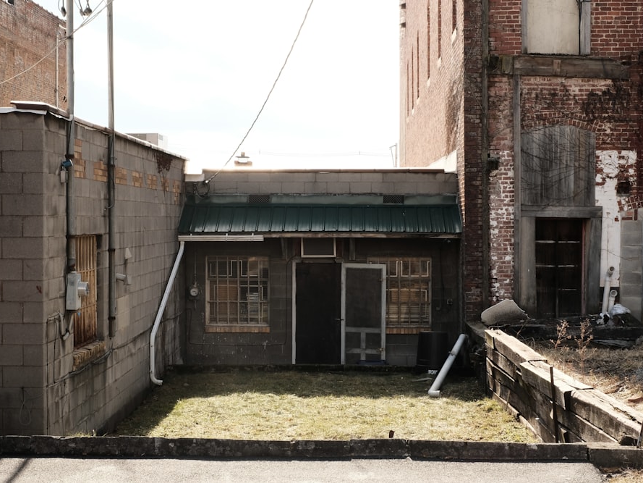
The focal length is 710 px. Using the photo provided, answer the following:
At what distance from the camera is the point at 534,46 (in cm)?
1332

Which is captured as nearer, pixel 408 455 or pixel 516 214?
pixel 408 455

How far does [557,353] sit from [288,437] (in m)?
4.37

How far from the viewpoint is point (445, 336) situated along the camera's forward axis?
13.2m

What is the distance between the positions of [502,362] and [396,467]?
4.30m

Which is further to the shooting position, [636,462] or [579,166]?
[579,166]

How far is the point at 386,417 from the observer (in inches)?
392

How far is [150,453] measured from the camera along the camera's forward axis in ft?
22.6

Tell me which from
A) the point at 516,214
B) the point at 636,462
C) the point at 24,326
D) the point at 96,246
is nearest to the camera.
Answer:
the point at 636,462

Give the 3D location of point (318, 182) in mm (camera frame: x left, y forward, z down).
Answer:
(60, 14476, -1203)

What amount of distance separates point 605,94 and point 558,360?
5839mm

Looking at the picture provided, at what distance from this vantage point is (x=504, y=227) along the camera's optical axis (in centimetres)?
1337

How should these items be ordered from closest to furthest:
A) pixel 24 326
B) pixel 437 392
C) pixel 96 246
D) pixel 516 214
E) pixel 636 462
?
pixel 636 462 → pixel 24 326 → pixel 96 246 → pixel 437 392 → pixel 516 214

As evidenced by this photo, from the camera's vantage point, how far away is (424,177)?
47.2ft

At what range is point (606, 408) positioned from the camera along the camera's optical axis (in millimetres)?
6972

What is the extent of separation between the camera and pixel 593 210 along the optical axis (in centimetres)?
1333

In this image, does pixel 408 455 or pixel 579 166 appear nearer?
pixel 408 455

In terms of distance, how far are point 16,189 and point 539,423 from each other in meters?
6.66

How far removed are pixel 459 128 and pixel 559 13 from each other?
2.79 m

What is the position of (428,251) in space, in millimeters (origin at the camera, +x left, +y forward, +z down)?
(-2151, 14187, 204)

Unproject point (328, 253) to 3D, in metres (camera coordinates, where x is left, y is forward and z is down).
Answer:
(-0.14, 14.15, 0.25)

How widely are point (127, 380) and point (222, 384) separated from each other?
80.2 inches

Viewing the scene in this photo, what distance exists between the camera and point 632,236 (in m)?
13.4
